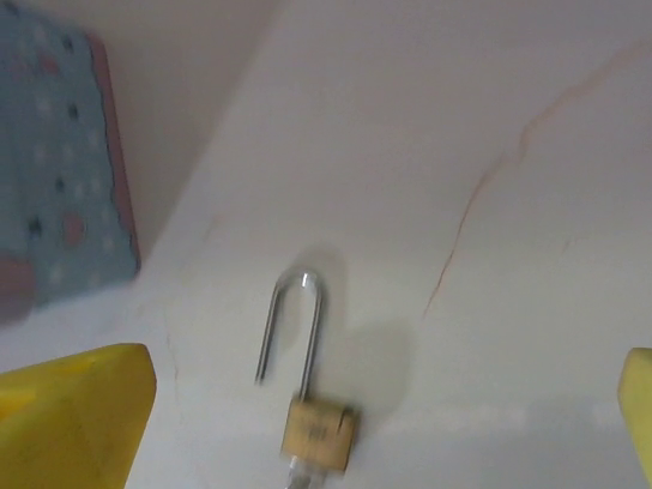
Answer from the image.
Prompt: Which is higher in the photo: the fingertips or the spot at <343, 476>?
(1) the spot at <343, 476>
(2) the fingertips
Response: 2

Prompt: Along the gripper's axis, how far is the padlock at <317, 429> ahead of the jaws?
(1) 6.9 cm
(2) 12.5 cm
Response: 1

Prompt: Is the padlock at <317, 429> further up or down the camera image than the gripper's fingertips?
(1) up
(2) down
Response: 2

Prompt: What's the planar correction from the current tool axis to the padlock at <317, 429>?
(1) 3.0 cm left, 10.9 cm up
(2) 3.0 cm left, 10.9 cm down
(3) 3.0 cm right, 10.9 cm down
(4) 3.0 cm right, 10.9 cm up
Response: 2

